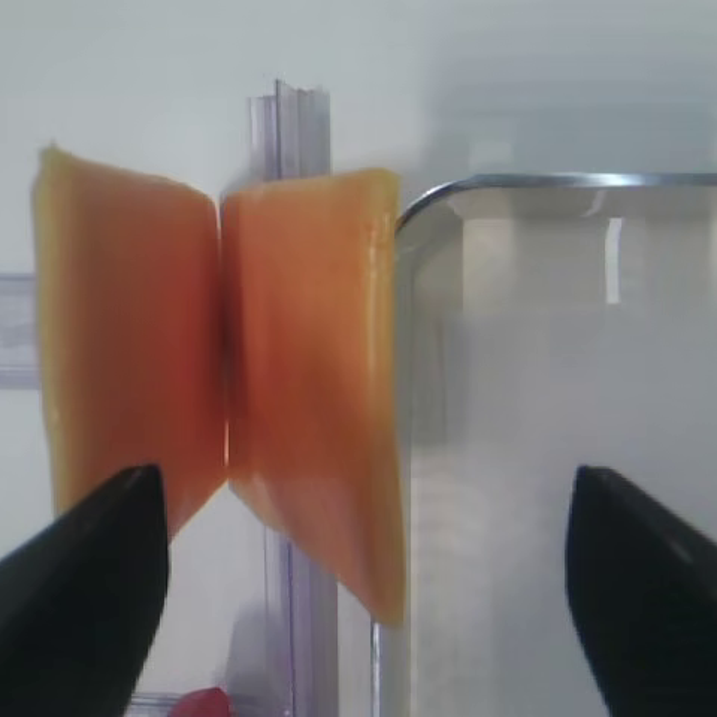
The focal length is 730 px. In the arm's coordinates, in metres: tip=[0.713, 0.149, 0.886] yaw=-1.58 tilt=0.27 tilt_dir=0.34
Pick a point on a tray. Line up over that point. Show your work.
Tray: at (596, 375)
Where the gripper would land: (371, 471)
Error right in the image: about 0.059 m
Error up in the image: about 0.003 m
Image right, in the arm's axes = (cos(yaw), sin(yaw)) = (cos(-1.58), sin(-1.58)) = (-0.009, -1.000)
Image up, in the arm's axes = (-sin(yaw), cos(yaw)) = (1.000, -0.009)
Move = error right * image right + error up * image up = 0.059 * (-0.009, -1.000) + 0.003 * (1.000, -0.009) = (0.002, -0.059) m
New position = tip + move = (0.713, 0.149) + (0.002, -0.059) = (0.715, 0.090) m
Length of the move = sqrt(0.002^2 + (-0.059)^2) = 0.059 m
Lined up before moving (within 0.02 m)? 0.059 >= 0.02, so no
